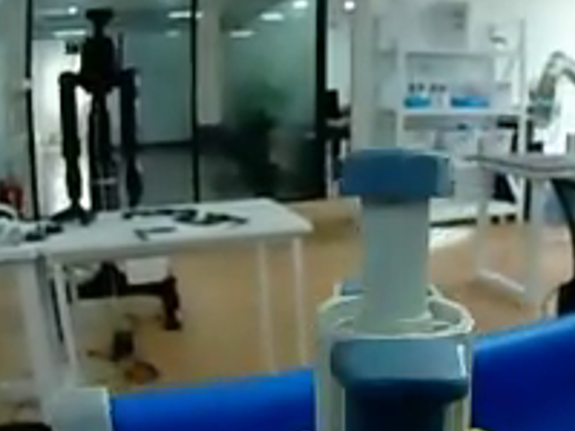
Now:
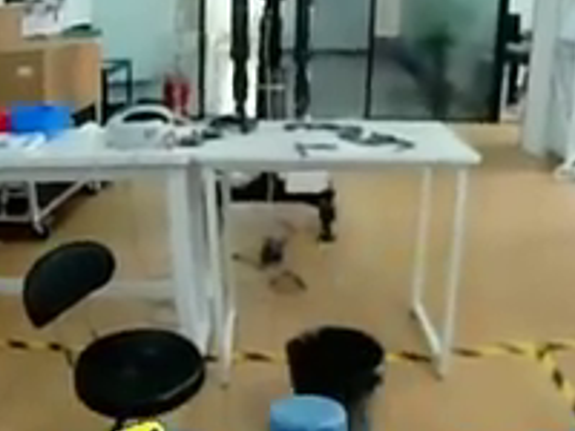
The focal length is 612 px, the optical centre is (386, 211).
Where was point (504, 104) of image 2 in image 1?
[329, 180]
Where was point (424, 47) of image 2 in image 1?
[246, 132]
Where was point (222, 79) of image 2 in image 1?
[55, 178]
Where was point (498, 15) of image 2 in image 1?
[316, 93]
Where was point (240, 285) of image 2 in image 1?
[97, 379]
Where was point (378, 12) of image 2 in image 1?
[199, 101]
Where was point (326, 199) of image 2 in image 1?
[168, 287]
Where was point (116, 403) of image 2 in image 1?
out of view
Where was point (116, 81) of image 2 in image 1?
out of view
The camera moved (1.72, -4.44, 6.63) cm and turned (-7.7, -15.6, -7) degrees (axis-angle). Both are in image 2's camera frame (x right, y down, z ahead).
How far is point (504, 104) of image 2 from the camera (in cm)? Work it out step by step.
Match in image 1: (329, 180)
Lens distortion: small
Without the rotation = (329, 180) rotated by (7.7, 15.6, 7) degrees = (507, 99)
Parallax in y = 99 − 104 = -5 px, too small to triangulate
Depth by eye ≈ 590.1 cm
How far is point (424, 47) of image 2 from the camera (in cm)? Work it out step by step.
Match in image 1: (246, 132)
Lens distortion: small
Without the rotation = (246, 132) rotated by (7.7, 15.6, 7) degrees = (429, 42)
Parallax in x = 429 − 424 = 5 px, too small to triangulate
Depth by eye ≈ 571.3 cm
